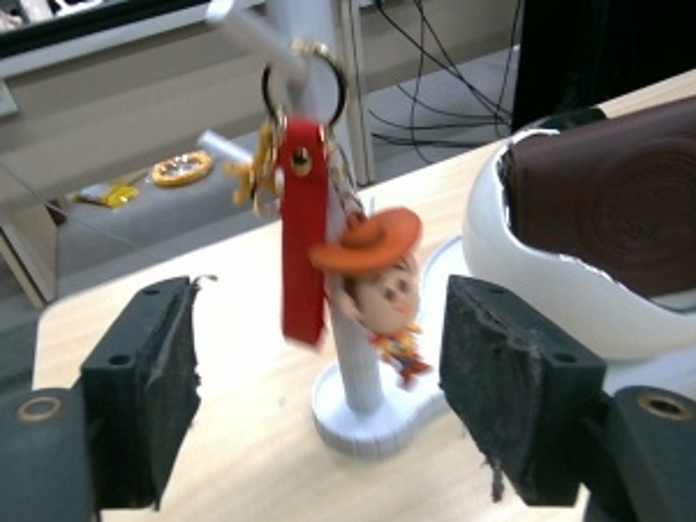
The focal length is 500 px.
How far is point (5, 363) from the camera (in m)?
1.438
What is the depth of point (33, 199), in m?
1.490
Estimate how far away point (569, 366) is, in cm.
6.8
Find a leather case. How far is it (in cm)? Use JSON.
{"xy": [639, 190], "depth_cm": 21.7}
